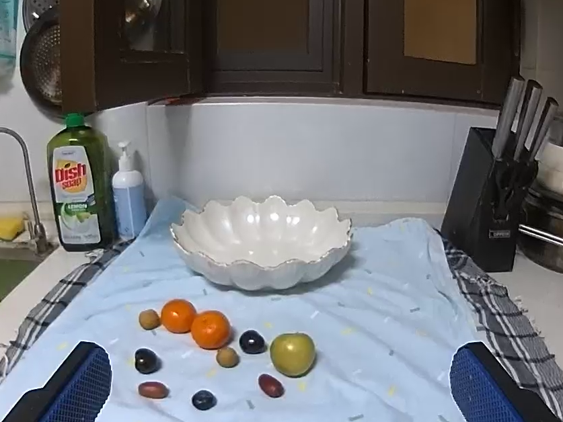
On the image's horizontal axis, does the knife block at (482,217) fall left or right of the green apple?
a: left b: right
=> b
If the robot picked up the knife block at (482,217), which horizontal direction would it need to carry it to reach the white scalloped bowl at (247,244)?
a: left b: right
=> a
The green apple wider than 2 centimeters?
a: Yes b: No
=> a
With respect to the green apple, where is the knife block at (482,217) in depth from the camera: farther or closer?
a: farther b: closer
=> a
